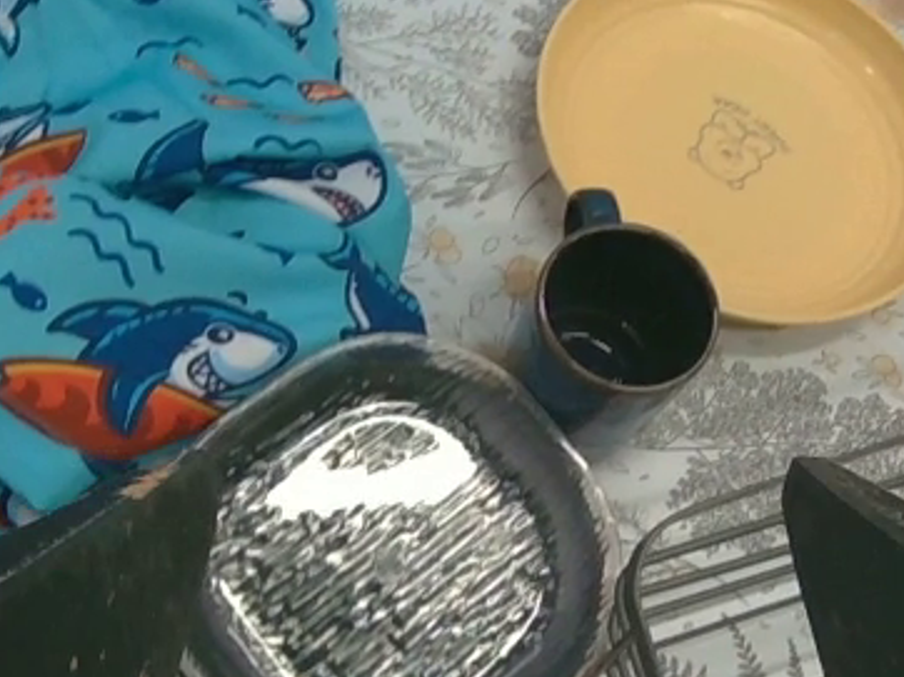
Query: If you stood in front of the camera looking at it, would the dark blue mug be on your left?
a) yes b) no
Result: a) yes
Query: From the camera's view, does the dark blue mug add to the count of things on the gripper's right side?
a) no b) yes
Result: b) yes
